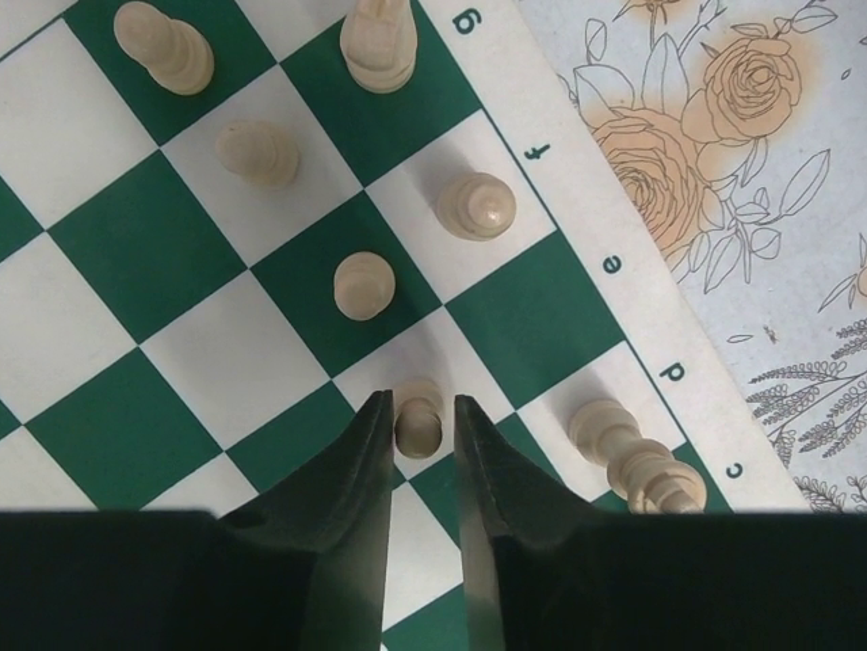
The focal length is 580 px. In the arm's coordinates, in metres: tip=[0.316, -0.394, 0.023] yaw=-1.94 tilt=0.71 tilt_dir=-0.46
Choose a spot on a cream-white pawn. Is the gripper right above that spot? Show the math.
Cream-white pawn: pixel (163, 44)
Spot straight below the gripper: (426, 405)
Gap right in the picture ≈ -0.056 m
Gap up in the picture ≈ 0.083 m
Picture right, in the arm's axes = (cos(yaw), sin(yaw)) = (cos(-1.94), sin(-1.94)) = (-0.361, -0.933)
Picture up, in the arm's axes = (-sin(yaw), cos(yaw)) = (0.933, -0.361)
Move = gap right * picture right + gap up * picture up = -0.056 * (-0.361, -0.933) + 0.083 * (0.933, -0.361) = (0.098, 0.022) m
Target = tip + move = (0.316, -0.394) + (0.098, 0.022) = (0.414, -0.372) m
Distance to move = sqrt(0.098^2 + 0.022^2) = 0.100 m
Lined up (within 0.02 m)? 0.100 >= 0.02, so no
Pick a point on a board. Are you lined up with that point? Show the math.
Board: pixel (114, 358)
Spot straight below the gripper: (426, 405)
Gap right in the picture ≈ -0.083 m
Gap up in the picture ≈ 0.011 m
Picture right, in the arm's axes = (cos(yaw), sin(yaw)) = (cos(-1.94), sin(-1.94)) = (-0.361, -0.933)
Picture up, in the arm's axes = (-sin(yaw), cos(yaw)) = (0.933, -0.361)
Move = gap right * picture right + gap up * picture up = -0.083 * (-0.361, -0.933) + 0.011 * (0.933, -0.361) = (0.040, 0.073) m
Target = tip + move = (0.316, -0.394) + (0.040, 0.073) = (0.356, -0.321) m
Distance to move = sqrt(0.040^2 + 0.073^2) = 0.083 m
Lined up (within 0.02 m)? 0.083 >= 0.02, so no
